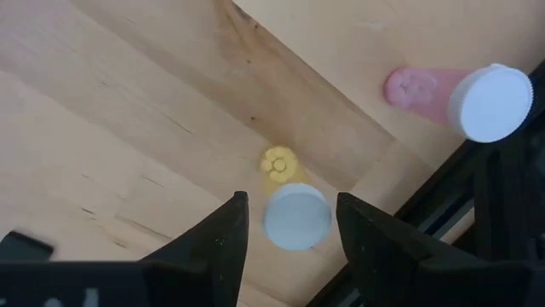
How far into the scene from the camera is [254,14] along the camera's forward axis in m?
0.134

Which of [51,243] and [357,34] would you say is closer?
[357,34]

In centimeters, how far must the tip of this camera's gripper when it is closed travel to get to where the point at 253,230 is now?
7.8

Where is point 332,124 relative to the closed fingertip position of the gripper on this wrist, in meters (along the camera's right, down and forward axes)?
(0.025, -0.035, 0.049)

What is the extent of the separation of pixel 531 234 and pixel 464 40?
101mm

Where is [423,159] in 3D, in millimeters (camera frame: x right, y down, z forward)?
(95, 3, 171)

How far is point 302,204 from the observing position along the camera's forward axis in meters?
0.098

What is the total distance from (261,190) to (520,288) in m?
0.137

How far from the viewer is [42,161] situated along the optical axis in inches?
5.87

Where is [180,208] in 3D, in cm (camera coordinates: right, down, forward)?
(-5.5, 3.3, 16.7)

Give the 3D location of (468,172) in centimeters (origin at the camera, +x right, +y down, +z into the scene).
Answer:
(11.3, 1.0, 15.6)

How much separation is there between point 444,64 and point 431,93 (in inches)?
1.91

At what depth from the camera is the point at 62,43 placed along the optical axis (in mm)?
130

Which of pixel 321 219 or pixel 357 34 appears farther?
pixel 357 34

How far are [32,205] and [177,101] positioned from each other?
0.343ft

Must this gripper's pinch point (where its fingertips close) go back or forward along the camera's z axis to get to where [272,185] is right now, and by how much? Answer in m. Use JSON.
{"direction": "forward", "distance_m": 0.051}

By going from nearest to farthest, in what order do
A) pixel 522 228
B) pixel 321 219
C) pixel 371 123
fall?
pixel 321 219, pixel 522 228, pixel 371 123

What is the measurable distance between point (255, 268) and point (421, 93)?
14.6cm

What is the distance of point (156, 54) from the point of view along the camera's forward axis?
0.136 m

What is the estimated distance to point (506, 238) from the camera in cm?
12.4

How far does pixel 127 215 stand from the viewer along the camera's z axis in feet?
0.542

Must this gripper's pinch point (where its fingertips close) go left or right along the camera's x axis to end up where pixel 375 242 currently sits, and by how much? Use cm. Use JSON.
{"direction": "right", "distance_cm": 1.8}

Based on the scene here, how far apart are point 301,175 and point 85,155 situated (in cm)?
12.0

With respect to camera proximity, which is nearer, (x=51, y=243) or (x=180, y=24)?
(x=180, y=24)

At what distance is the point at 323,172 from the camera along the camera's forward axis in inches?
6.61

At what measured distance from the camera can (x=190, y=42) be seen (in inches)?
5.35

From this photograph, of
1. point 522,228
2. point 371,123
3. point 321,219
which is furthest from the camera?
point 371,123
